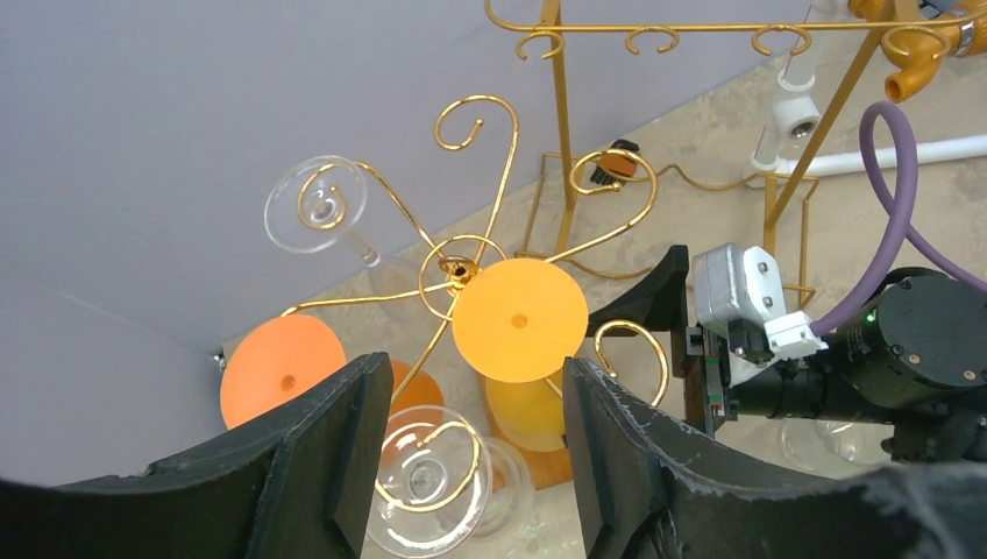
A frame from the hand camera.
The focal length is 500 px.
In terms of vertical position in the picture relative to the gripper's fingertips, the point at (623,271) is further up.
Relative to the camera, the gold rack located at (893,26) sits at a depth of 34 cm.
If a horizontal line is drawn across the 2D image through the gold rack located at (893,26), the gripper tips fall below it.
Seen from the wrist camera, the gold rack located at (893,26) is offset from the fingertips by 27 cm right.
